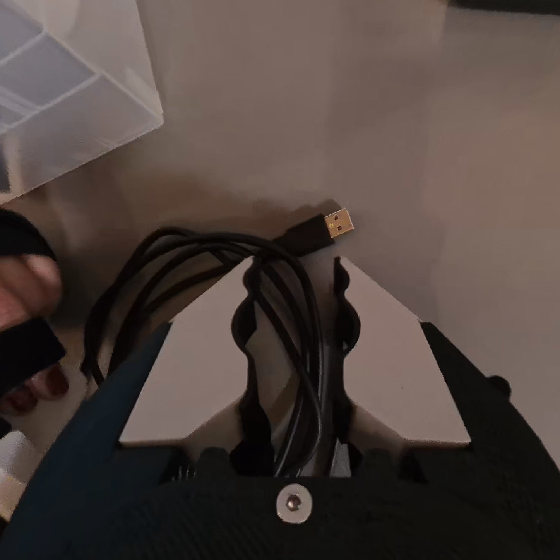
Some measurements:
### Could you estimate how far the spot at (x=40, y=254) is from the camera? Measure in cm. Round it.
Looks like 18 centimetres.

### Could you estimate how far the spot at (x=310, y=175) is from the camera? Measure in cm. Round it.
Looks like 17 centimetres.

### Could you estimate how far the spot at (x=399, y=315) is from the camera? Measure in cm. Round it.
Looks like 9 centimetres.

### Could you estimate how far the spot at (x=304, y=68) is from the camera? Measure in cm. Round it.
Looks like 18 centimetres.

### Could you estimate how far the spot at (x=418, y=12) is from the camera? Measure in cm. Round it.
Looks like 16 centimetres.

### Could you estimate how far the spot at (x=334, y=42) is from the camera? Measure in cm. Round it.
Looks like 17 centimetres.

